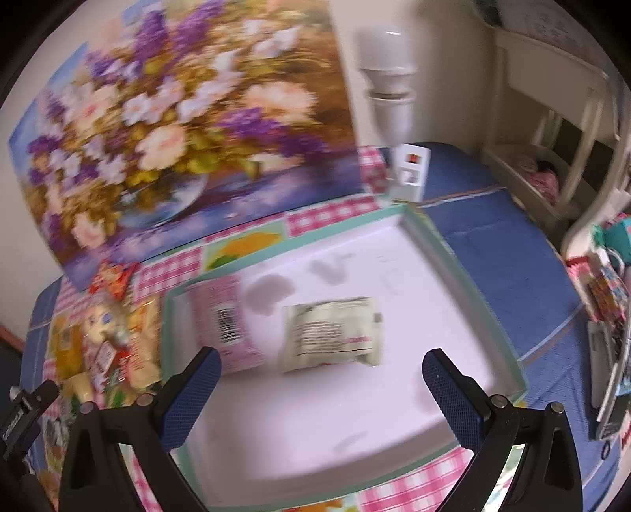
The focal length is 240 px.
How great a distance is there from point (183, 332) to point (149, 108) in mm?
277

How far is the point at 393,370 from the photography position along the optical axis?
18.7cm

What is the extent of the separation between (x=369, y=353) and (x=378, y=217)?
0.15 meters

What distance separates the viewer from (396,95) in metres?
0.13

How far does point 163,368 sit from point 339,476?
0.601 ft

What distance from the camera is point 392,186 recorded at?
29.4cm

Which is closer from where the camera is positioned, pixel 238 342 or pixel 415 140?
pixel 238 342

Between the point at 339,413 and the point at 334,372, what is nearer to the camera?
the point at 339,413

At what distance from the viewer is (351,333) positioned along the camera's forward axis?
0.624 feet

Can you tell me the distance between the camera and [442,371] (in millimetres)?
83

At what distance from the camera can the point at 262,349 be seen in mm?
214

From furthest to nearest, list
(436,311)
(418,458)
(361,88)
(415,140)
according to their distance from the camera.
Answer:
(415,140) > (361,88) > (436,311) > (418,458)

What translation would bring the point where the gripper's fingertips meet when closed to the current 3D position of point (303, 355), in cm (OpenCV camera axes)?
(-1.5, 2.8, 6.1)

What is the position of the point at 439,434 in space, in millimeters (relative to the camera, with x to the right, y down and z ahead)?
(98, 128, 149)

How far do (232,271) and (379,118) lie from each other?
8.08 inches

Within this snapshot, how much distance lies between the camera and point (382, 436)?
15.8 centimetres

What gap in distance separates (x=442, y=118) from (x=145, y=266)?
58.7 cm

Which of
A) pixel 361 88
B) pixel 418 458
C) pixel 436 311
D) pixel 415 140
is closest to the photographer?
pixel 418 458

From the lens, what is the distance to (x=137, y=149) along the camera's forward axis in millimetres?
213

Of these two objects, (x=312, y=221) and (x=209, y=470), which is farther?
(x=312, y=221)

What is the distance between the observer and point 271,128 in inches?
9.56

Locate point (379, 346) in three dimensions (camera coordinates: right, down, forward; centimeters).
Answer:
(4.7, 5.5, 18.1)

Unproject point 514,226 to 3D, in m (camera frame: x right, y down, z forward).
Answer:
(0.271, -0.071, 0.250)

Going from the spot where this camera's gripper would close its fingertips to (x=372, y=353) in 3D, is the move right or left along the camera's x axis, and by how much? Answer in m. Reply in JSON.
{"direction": "right", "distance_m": 0.040}

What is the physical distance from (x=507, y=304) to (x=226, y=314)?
0.28 m

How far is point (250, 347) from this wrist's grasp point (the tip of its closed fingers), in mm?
89

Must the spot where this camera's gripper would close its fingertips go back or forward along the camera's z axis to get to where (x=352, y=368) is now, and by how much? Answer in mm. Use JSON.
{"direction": "forward", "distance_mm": 64}
